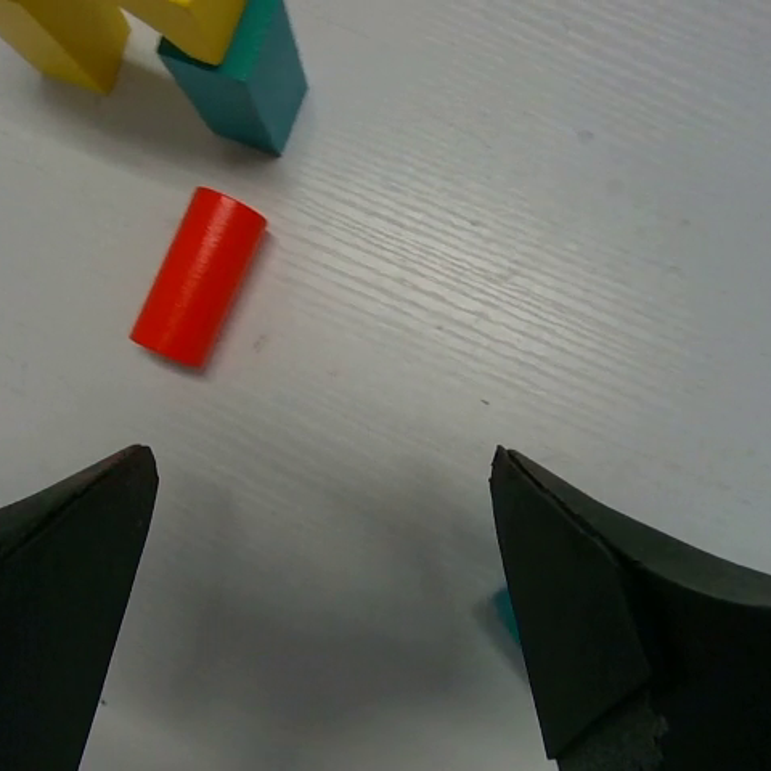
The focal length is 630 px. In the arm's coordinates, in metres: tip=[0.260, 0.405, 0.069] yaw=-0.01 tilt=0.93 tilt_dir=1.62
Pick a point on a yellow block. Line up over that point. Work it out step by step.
Yellow block: at (71, 39)
Going straight down, the gripper lands at: (342, 453)
Offset right in the picture ≈ -0.077 m
Offset up in the picture ≈ 0.119 m
Picture right, in the arm's axes = (cos(yaw), sin(yaw)) = (cos(-0.01), sin(-0.01)) = (1.000, -0.010)
Picture up, in the arm's axes = (-sin(yaw), cos(yaw)) = (0.010, 1.000)
Move = offset right × picture right + offset up × picture up = -0.077 × (1.000, -0.010) + 0.119 × (0.010, 1.000) = (-0.076, 0.120) m
New position = tip + move = (0.260, 0.405) + (-0.076, 0.120) = (0.184, 0.525) m
Length of the move = √((-0.076)² + 0.120²) = 0.142 m
Lined up already (within 0.02 m)? 0.142 ≥ 0.02, so no
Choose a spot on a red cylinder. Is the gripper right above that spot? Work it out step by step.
Red cylinder: at (208, 264)
Going straight down, the gripper lands at: (342, 453)
Offset right in the picture ≈ -0.039 m
Offset up in the picture ≈ 0.056 m
Picture right, in the arm's axes = (cos(yaw), sin(yaw)) = (cos(-0.01), sin(-0.01)) = (1.000, -0.010)
Picture up, in the arm's axes = (-sin(yaw), cos(yaw)) = (0.010, 1.000)
Move = offset right × picture right + offset up × picture up = -0.039 × (1.000, -0.010) + 0.056 × (0.010, 1.000) = (-0.038, 0.056) m
New position = tip + move = (0.260, 0.405) + (-0.038, 0.056) = (0.222, 0.461) m
Length of the move = √((-0.038)² + 0.056²) = 0.068 m
Lined up (within 0.02 m)? 0.068 ≥ 0.02, so no
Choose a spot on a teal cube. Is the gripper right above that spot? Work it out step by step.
Teal cube: at (246, 97)
Going straight down, the gripper lands at: (342, 453)
Offset right in the picture ≈ -0.023 m
Offset up in the picture ≈ 0.095 m
Picture right, in the arm's axes = (cos(yaw), sin(yaw)) = (cos(-0.01), sin(-0.01)) = (1.000, -0.010)
Picture up, in the arm's axes = (-sin(yaw), cos(yaw)) = (0.010, 1.000)
Move = offset right × picture right + offset up × picture up = -0.023 × (1.000, -0.010) + 0.095 × (0.010, 1.000) = (-0.022, 0.095) m
New position = tip + move = (0.260, 0.405) + (-0.022, 0.095) = (0.238, 0.500) m
Length of the move = √((-0.022)² + 0.095²) = 0.098 m
Lined up (within 0.02 m)? 0.098 ≥ 0.02, so no
